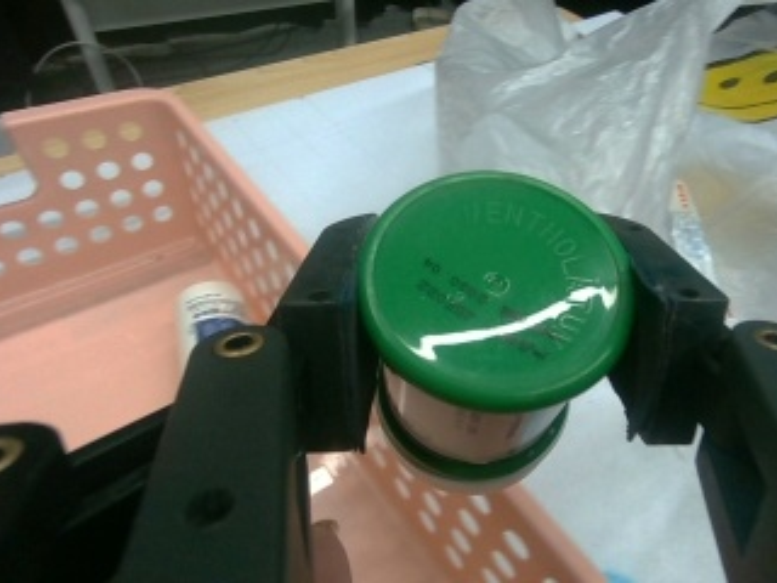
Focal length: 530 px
If I nudge the green lid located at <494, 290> away from the cream-capped tube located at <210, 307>, which way does it travel in the photo, left or right?
(a) right
(b) left

a

Between the green lid and the cream-capped tube, which would max() with key set to pixel x return, the green lid or the cream-capped tube?
(a) the cream-capped tube
(b) the green lid

b

Is the sign of range_to(the cream-capped tube) minus range_to(the green lid) positive or negative?
(a) positive
(b) negative

a

Should a centred tool travel towards or away from the right side of the frame to grab the pink basket located at <144, 219>?
(a) towards
(b) away from

b

